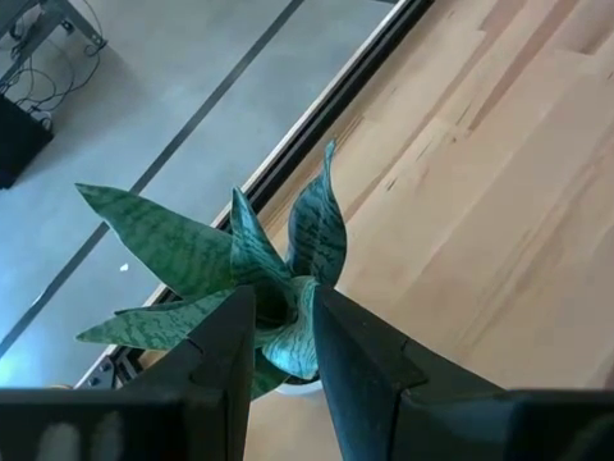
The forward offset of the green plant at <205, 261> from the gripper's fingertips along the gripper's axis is 5.5 in.
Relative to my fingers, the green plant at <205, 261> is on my left.
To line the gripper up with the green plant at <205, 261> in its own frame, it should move 1.5 in left and 1.9 in down.
